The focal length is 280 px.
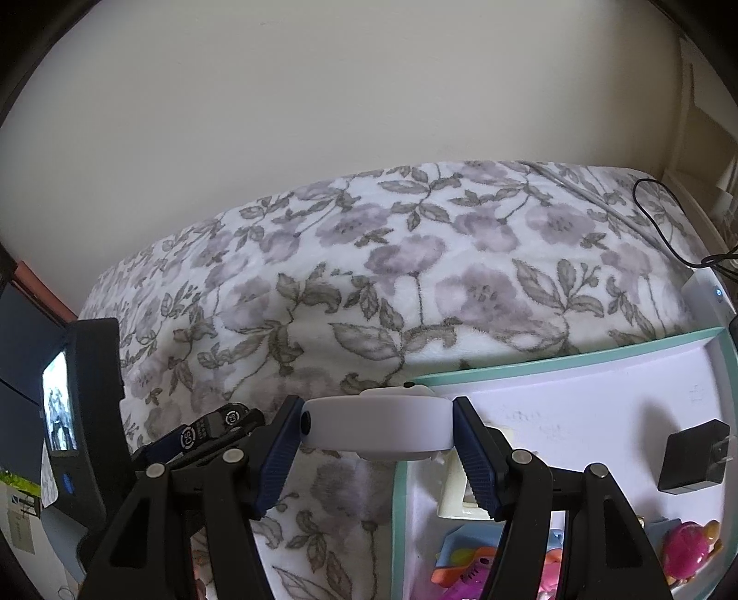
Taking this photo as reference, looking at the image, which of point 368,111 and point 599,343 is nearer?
point 599,343

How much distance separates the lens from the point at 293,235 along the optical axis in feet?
0.976

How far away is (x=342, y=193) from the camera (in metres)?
0.317

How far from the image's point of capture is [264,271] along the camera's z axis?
28.0 cm

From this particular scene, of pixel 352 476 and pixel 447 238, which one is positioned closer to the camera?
pixel 352 476

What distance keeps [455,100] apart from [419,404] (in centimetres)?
35.2

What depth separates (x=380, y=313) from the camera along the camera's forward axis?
0.700 ft

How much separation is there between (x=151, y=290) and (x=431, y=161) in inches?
18.19

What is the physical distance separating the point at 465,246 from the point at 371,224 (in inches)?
3.82

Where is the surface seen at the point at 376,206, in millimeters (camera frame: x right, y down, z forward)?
(2, -128, 287)

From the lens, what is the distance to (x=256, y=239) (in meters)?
0.317

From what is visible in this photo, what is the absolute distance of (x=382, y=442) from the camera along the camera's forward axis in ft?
0.301

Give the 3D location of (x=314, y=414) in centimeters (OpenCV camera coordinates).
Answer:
(-2.2, 3.2, 9.8)

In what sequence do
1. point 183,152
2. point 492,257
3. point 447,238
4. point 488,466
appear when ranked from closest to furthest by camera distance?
point 488,466
point 492,257
point 447,238
point 183,152

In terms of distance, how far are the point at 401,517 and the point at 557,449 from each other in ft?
0.330

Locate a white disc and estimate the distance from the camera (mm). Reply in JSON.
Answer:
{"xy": [378, 427], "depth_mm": 94}

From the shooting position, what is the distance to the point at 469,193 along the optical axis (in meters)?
0.265

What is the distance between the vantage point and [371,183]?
31.4 cm
